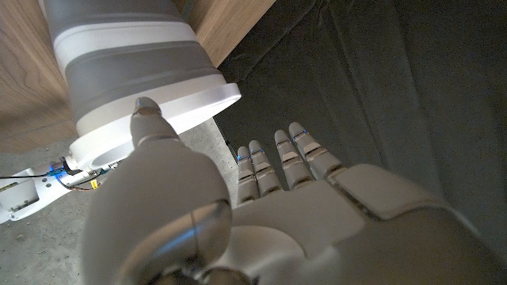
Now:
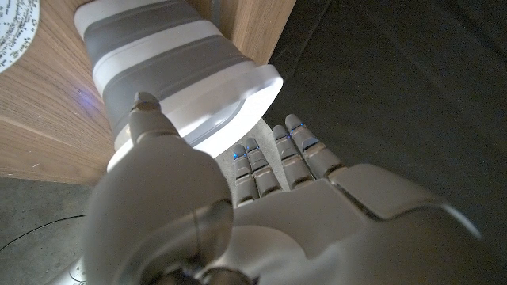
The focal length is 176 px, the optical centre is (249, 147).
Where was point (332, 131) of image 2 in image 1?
[267, 135]
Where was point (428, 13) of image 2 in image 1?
[338, 73]
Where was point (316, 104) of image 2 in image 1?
[259, 109]
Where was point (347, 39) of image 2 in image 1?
[290, 68]
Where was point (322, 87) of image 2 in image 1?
[266, 98]
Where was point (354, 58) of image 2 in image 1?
[292, 84]
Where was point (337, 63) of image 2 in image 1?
[280, 83]
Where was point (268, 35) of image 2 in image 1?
[231, 37]
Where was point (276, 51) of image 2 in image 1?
[233, 53]
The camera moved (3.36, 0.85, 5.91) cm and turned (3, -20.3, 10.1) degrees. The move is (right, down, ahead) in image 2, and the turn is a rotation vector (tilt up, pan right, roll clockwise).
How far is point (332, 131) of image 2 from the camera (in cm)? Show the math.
Same point in image 1: (267, 135)
Lens distortion: small
Corrected for the turn = (267, 135) rotated by (-3, 20.3, -10.1) degrees = (333, 134)
Parallax in y = 134 - 131 = 3 px, too small to triangulate
Estimated depth ~ 64.8 cm
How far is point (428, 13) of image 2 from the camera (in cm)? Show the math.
Same point in image 1: (338, 73)
Lens distortion: small, but non-square pixels can throw off triangulation
Estimated depth ~ 30.2 cm
